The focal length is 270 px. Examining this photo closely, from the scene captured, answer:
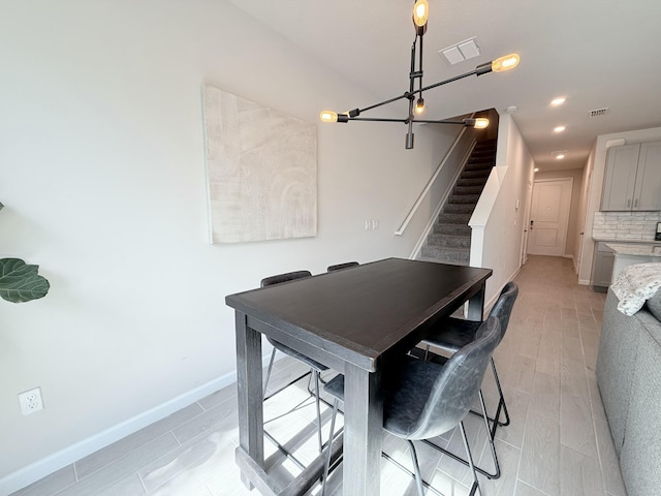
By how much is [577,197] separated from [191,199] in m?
9.62

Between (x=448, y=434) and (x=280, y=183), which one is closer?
(x=448, y=434)

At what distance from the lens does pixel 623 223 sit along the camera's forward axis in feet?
14.7

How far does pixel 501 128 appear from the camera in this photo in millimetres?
3748

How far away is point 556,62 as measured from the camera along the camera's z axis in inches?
94.3

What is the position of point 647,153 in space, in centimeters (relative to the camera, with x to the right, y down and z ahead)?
(481, -144, 409)

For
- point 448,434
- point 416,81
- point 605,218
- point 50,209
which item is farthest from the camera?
point 605,218

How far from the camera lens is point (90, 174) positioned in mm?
1345

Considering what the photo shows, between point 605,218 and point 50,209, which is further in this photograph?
point 605,218

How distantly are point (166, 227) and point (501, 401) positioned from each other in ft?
7.22

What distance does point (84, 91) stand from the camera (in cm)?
130

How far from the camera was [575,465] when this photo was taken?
4.43ft

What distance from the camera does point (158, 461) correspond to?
139 centimetres

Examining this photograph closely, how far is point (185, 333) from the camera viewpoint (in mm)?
1768

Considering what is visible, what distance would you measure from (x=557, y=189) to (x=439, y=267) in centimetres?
830

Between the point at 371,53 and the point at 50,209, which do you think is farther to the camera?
the point at 371,53

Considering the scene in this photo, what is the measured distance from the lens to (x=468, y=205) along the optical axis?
491 cm

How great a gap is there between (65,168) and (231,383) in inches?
65.7

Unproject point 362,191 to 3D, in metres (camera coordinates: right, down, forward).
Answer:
(0.36, -0.64, 3.07)

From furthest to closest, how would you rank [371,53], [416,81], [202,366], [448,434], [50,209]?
[416,81] > [371,53] > [202,366] > [448,434] > [50,209]

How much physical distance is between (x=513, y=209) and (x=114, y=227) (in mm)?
5285

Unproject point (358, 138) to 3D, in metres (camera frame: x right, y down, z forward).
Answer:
(0.31, -1.20, 2.96)

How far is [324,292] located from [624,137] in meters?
6.04
